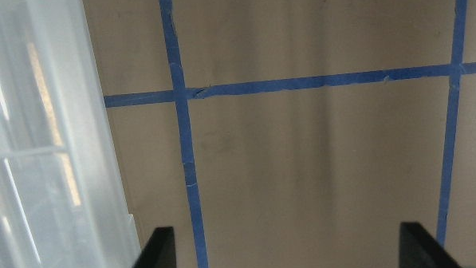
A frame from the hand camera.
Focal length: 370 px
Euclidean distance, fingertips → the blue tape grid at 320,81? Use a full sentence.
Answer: The distance from the fingertips to the blue tape grid at 320,81 is 175 mm.
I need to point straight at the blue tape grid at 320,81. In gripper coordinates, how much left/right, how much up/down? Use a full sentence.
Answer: The alignment correction needed for the blue tape grid at 320,81 in the gripper frame is 42 mm right and 55 mm up.
